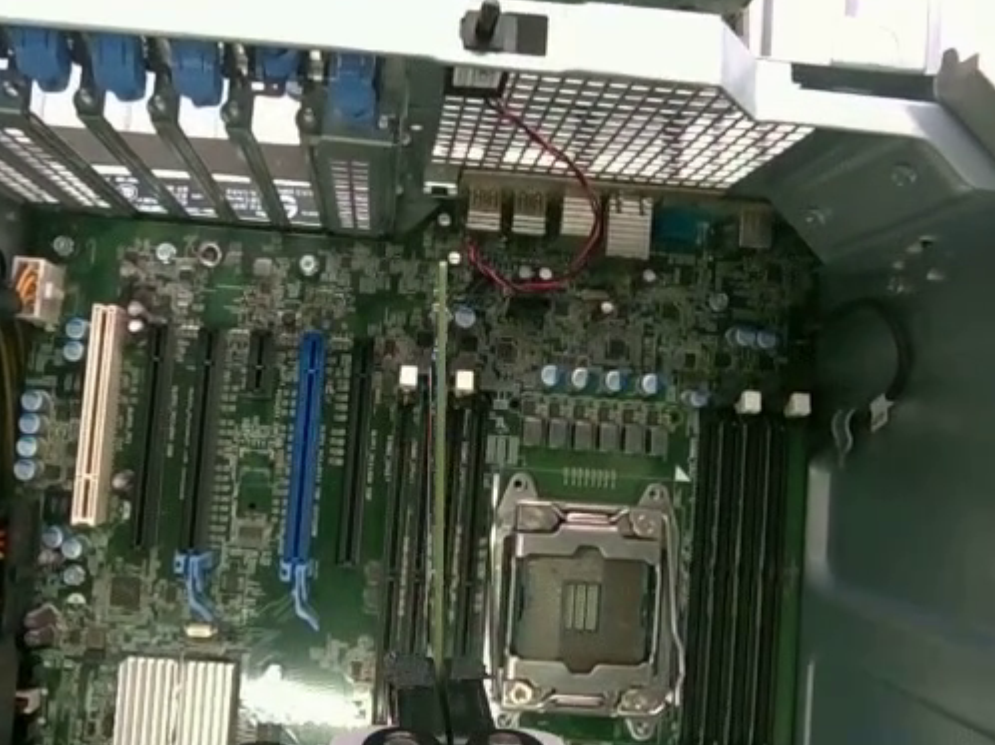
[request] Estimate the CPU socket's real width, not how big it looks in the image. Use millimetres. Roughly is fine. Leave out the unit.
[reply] 75
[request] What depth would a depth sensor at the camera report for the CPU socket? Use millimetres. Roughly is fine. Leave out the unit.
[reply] 315
